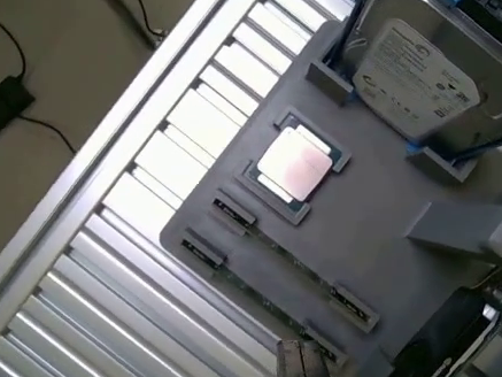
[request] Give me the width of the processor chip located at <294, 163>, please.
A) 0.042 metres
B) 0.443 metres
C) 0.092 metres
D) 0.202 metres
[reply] A)
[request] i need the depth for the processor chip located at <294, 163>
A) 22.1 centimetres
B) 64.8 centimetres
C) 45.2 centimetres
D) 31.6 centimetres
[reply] D)
